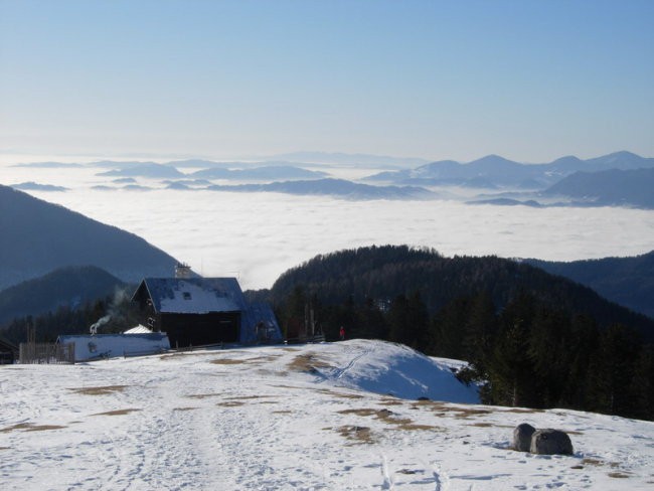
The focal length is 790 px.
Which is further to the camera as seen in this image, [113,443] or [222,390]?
[222,390]

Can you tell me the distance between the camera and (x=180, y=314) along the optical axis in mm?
66500

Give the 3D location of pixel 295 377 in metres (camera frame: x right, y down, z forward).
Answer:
(-1.77, 7.37, 43.81)

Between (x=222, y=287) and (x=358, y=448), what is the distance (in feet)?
164

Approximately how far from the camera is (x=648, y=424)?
27375mm

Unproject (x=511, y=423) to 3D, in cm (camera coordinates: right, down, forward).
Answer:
(594, 571, 2530)

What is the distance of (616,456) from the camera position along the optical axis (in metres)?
19.6

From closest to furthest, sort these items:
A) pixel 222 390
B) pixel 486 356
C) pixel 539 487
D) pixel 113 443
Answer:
pixel 539 487
pixel 113 443
pixel 222 390
pixel 486 356

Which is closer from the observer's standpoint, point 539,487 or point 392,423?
point 539,487

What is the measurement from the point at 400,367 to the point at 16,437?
34019 millimetres

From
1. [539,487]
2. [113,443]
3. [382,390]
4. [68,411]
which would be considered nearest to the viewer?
[539,487]

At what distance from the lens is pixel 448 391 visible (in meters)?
53.3

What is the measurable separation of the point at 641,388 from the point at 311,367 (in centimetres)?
3018

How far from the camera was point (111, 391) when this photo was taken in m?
34.0

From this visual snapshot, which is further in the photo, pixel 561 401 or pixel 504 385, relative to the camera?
pixel 561 401

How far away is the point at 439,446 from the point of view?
20.9 metres

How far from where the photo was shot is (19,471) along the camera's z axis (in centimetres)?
1805

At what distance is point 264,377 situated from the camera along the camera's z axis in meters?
42.5

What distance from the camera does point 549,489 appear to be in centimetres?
1608

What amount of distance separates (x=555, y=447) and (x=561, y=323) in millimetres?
62959

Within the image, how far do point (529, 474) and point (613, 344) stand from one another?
160 ft

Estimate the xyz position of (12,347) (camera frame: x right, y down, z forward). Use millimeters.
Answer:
(-24705, 8024, 61781)

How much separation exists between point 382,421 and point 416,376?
92.1 feet
